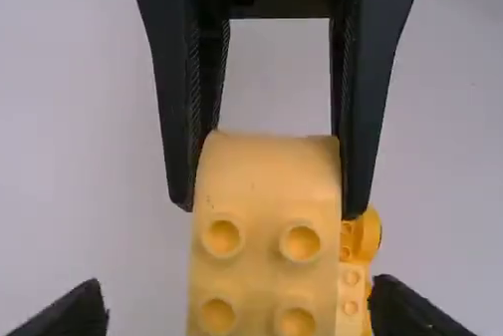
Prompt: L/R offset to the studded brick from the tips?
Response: 0.5 cm to the right

